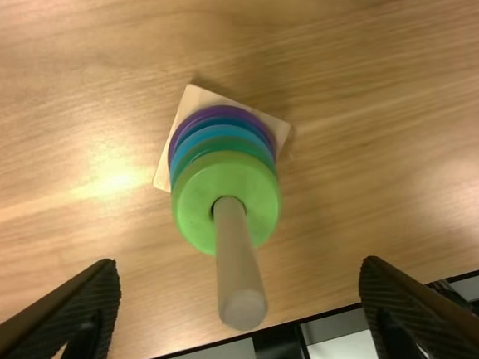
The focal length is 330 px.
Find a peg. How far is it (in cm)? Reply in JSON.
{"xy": [238, 270], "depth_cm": 9.7}
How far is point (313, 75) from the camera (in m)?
0.257
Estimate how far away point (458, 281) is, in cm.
33.7
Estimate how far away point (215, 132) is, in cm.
18.2
